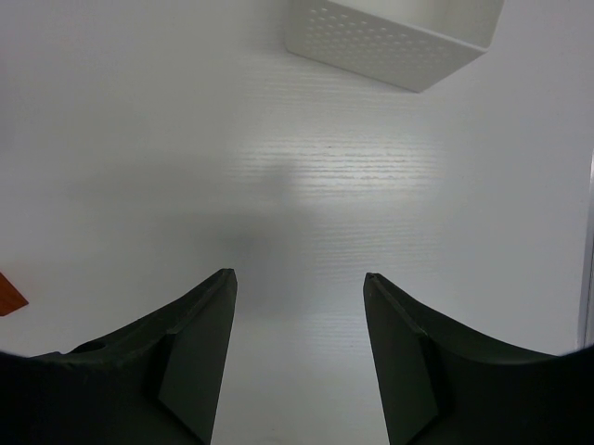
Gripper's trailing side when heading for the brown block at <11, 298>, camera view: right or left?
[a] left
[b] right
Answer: b
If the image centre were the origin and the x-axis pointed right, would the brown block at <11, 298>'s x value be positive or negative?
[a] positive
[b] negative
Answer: b
